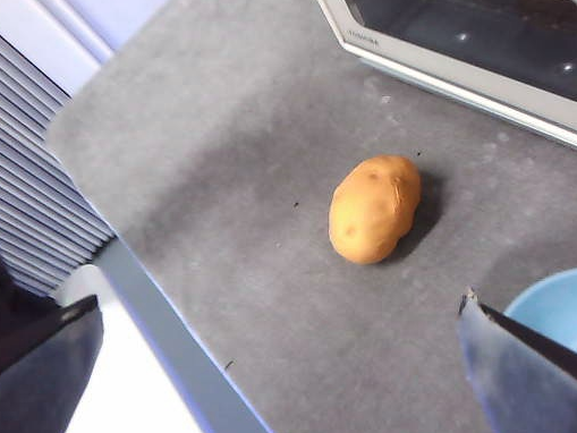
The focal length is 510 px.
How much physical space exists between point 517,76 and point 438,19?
0.247ft

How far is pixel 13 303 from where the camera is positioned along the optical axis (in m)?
0.481

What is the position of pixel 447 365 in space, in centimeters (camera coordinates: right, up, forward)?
(11.0, -10.4, 35.9)

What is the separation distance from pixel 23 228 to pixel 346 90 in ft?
4.340

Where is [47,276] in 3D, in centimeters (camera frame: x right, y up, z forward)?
(-78.0, -19.2, 165.3)

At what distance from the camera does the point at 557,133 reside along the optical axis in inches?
14.78

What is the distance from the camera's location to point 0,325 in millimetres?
479

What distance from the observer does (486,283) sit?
37.5cm

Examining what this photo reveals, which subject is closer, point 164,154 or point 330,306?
point 330,306

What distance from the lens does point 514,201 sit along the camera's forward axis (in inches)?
15.60

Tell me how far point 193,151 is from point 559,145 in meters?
0.380

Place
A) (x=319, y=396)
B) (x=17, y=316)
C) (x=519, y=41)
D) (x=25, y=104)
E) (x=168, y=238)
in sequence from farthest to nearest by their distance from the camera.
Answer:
(x=25, y=104), (x=168, y=238), (x=17, y=316), (x=319, y=396), (x=519, y=41)

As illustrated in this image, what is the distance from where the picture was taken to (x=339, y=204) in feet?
1.317

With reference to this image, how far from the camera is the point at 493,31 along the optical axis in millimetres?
349

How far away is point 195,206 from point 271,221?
0.336ft

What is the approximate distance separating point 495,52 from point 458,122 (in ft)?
0.321

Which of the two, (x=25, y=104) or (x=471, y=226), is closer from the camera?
(x=471, y=226)

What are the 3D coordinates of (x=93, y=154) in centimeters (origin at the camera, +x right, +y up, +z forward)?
(-26.4, 8.4, 69.0)

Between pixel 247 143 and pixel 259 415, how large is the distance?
28.9 cm

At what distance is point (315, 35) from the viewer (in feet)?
1.989

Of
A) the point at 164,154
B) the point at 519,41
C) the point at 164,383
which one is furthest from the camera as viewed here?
the point at 164,154

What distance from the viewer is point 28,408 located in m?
0.097

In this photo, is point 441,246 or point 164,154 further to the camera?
point 164,154
